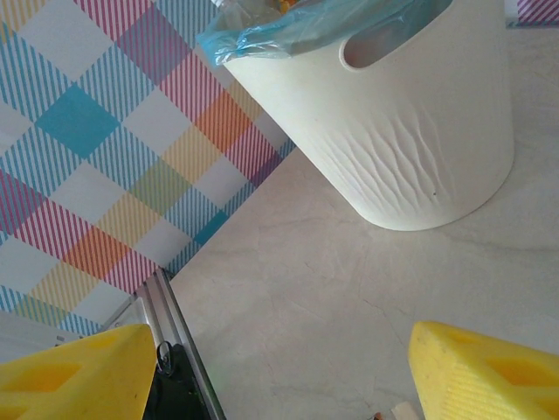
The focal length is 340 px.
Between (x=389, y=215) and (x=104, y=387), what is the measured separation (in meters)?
0.390

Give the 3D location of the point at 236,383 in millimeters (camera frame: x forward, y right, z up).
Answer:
(453, -52, -228)

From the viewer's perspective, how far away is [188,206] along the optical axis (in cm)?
70.2

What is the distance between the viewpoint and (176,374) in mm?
510

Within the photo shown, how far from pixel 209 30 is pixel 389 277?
338 millimetres

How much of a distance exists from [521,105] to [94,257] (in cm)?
73.6

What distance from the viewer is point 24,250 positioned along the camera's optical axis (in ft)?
1.928

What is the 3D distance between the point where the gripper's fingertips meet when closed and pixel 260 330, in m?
0.410

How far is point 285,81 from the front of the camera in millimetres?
272

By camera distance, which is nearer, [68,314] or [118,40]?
[118,40]

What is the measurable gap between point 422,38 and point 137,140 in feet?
1.645

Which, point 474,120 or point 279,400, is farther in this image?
point 279,400

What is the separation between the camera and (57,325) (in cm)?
67.2

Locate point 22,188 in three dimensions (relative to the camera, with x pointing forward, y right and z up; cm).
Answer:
(54.9, -40.9, 3.7)

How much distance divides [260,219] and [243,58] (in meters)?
0.385

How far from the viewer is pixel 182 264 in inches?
29.68

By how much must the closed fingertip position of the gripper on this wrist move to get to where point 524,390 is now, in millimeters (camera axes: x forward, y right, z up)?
(-33, 42, 4)

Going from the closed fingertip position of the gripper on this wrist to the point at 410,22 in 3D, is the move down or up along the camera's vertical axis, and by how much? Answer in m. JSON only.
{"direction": "up", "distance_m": 0.163}

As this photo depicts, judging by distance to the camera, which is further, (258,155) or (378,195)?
(258,155)

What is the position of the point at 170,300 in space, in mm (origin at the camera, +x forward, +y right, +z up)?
(638, -195, -166)

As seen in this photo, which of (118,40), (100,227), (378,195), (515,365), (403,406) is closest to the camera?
(515,365)

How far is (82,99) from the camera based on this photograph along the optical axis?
538 mm

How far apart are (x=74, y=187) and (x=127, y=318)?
277mm

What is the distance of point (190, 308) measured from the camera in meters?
0.591

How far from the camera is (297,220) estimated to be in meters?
0.565

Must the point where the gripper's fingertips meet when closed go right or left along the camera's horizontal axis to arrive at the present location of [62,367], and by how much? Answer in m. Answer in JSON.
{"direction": "left", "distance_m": 0.045}

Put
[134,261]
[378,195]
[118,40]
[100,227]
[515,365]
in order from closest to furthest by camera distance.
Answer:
[515,365] < [378,195] < [118,40] < [100,227] < [134,261]
